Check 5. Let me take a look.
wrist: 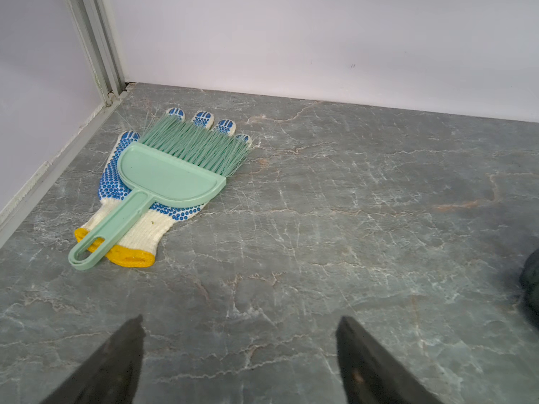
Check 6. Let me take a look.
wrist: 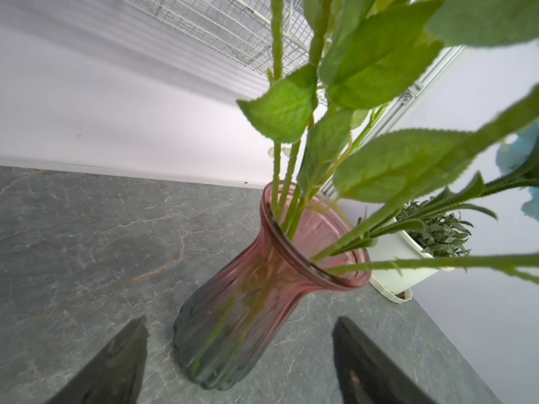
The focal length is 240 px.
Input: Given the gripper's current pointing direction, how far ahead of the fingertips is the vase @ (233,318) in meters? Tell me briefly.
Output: Close to 0.081 m.
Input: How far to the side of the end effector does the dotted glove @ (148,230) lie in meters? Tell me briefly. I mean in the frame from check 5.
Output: Just about 0.076 m to the left.
